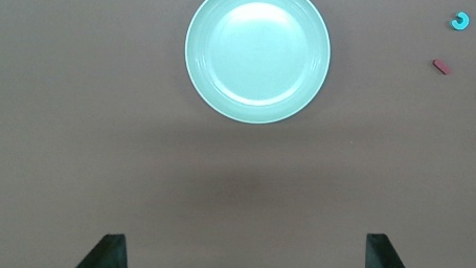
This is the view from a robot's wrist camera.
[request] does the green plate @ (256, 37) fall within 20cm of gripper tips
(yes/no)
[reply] no
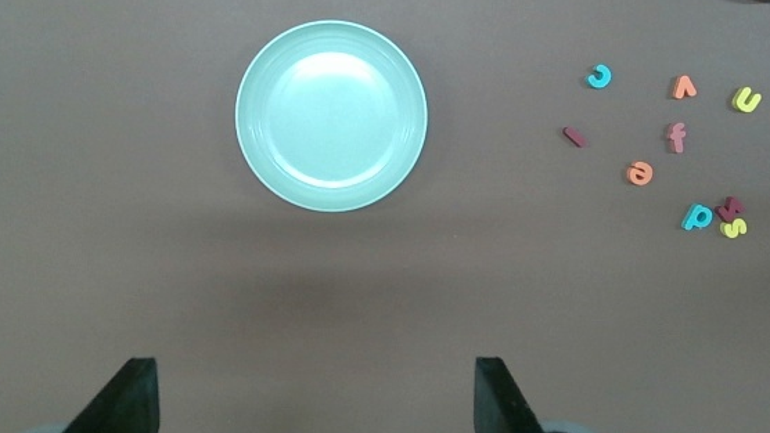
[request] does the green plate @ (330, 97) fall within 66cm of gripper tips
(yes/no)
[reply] yes
